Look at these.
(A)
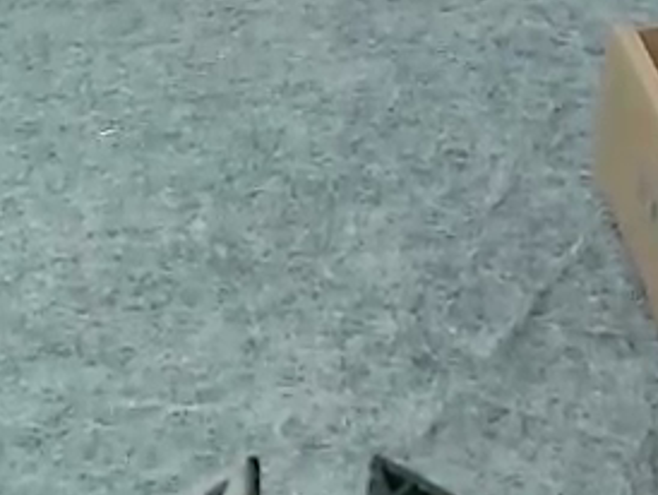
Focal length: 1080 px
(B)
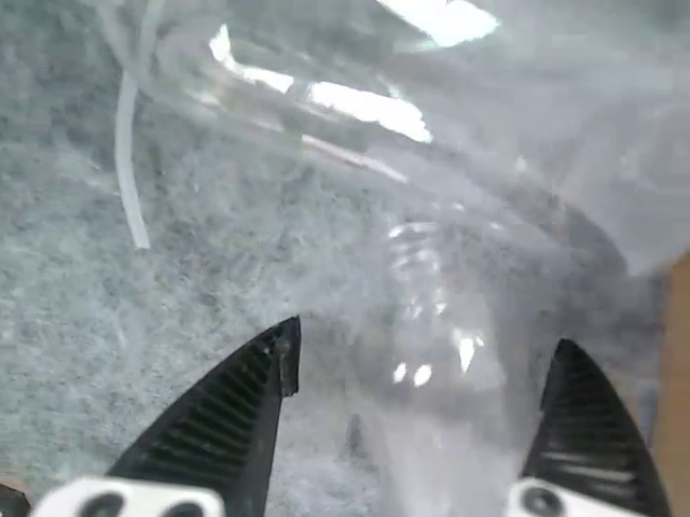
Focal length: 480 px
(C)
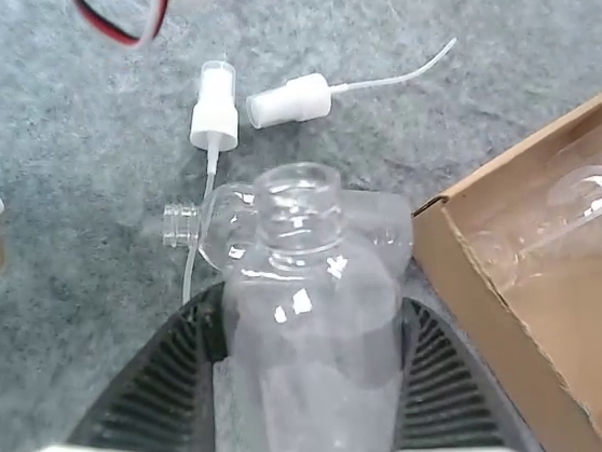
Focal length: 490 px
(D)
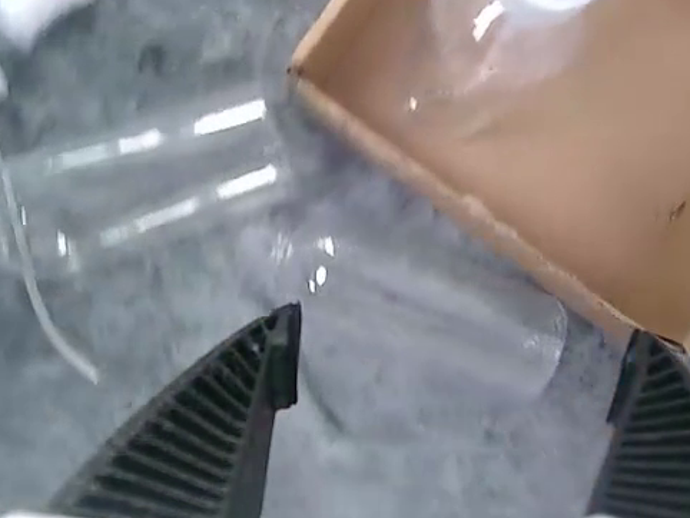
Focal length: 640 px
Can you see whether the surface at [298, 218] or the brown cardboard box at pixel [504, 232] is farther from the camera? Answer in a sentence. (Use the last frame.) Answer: Depth comparison of the surface at [298, 218] and the brown cardboard box at pixel [504, 232]: the farther is the surface at [298, 218].
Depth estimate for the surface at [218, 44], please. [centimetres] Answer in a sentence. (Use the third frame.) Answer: Seen from the camera, the surface at [218, 44] lies at a depth of 28.4 centimetres.
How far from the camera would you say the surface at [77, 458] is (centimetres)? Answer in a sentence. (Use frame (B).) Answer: The surface at [77, 458] appears at a camera distance of 15.2 centimetres.
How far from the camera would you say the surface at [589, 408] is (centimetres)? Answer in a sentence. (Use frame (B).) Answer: From the lens, the surface at [589, 408] is about 9.6 centimetres away.
